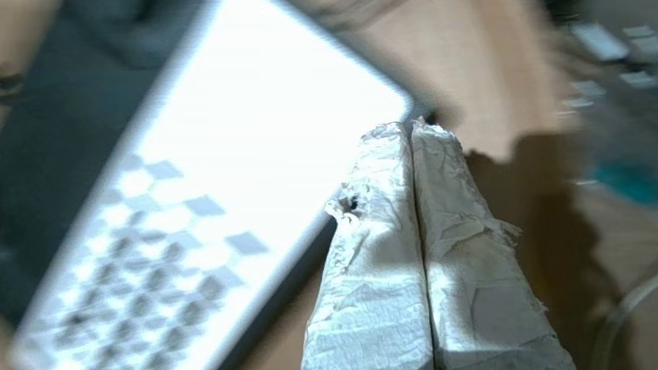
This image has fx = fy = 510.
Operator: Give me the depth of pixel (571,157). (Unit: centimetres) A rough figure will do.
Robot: 20 centimetres.
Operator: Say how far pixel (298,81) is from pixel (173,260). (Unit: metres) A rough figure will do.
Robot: 0.09 metres.
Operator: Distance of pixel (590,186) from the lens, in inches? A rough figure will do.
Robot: 8 inches.
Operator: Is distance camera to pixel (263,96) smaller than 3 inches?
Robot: Nope.
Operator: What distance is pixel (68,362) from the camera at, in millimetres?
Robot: 241 millimetres.
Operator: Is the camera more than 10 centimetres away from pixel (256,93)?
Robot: Yep.
